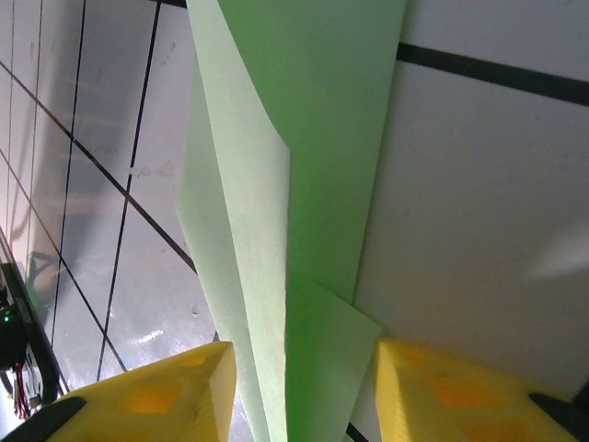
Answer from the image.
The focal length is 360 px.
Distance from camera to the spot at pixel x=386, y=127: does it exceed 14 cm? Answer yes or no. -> no
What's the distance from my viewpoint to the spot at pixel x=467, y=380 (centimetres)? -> 7.0 cm
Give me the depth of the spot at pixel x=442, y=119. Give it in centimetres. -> 8.4 cm
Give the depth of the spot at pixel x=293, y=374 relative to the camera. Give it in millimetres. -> 109 mm
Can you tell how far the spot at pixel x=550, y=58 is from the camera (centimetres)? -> 6.9 cm
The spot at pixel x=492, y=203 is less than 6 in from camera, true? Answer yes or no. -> yes
